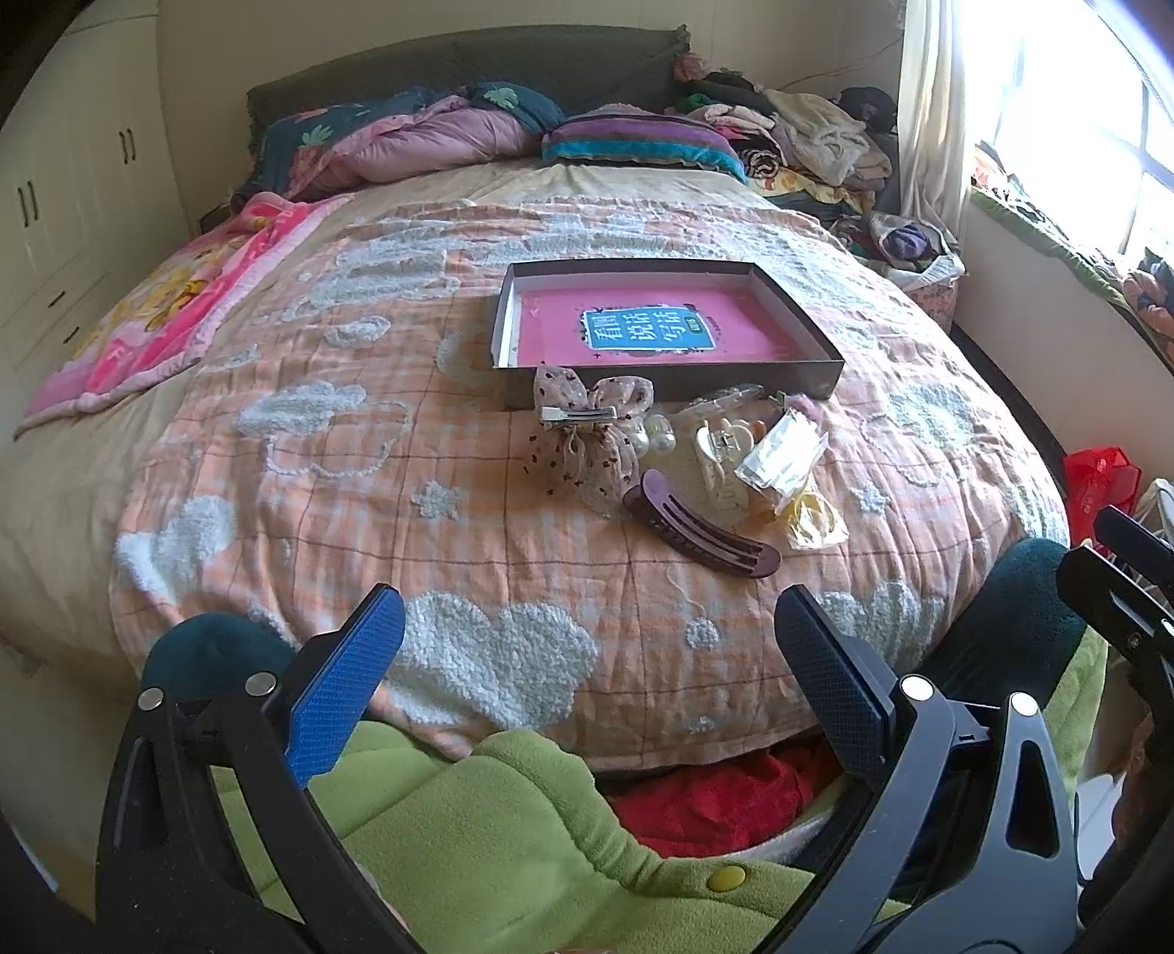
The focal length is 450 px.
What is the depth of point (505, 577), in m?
0.27
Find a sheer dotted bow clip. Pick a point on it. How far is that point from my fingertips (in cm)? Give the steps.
Where the fingertips would meet: pixel (584, 585), depth ≈ 13.1 cm
Sheer dotted bow clip: pixel (580, 452), depth ≈ 28.3 cm
Forward = object depth - fingertip depth = 28.3 - 13.1 = 15.2 cm
Right of the fingertips ≈ -0.3 cm
Down from the fingertips ≈ -4.4 cm
Total distance = √(forward² + right² + down²) = √(15.2² + (-0.3)² + (-4.4)²) = 15.8 cm
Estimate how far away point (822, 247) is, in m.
0.70
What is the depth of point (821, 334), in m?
0.38
